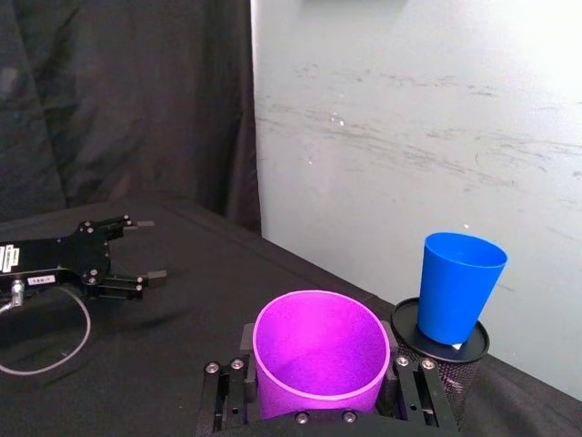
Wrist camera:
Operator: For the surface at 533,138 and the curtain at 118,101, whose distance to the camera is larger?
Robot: I'd go with the curtain at 118,101.
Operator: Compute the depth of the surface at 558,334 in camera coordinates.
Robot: Looks like 61.1cm.
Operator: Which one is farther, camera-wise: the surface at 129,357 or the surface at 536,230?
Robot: The surface at 536,230 is more distant.
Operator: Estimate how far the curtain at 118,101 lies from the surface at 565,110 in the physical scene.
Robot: It comes to 80.4cm.
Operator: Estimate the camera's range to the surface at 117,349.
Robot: It's about 40.0cm away.
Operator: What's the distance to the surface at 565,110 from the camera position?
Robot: Its depth is about 52.6cm.
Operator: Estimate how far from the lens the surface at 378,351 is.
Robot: It's 14.5cm away.
